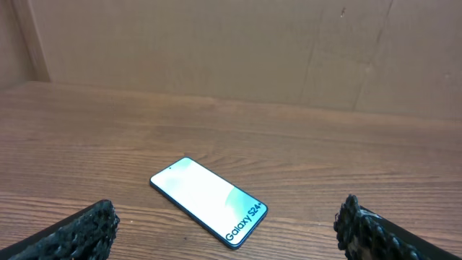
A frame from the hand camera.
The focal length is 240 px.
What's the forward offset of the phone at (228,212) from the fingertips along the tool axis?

14.5 cm

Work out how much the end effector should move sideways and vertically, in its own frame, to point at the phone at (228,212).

left 0.4 cm, then down 14.7 cm

